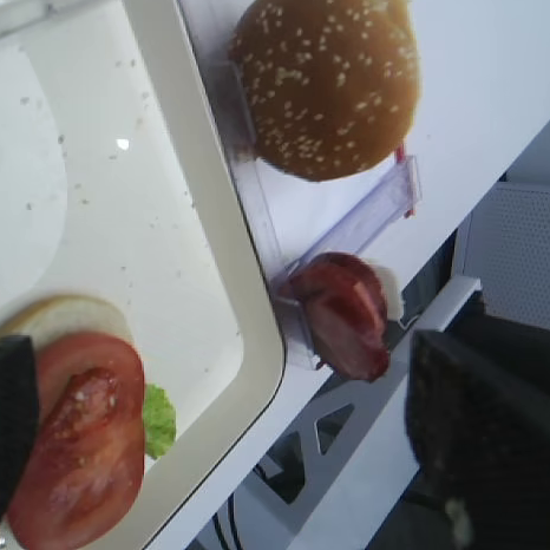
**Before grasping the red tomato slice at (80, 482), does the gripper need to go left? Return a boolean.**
true

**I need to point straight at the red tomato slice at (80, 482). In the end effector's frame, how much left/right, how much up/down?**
0.055 metres left; 0.104 metres down

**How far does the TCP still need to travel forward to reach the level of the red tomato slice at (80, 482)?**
0.078 metres

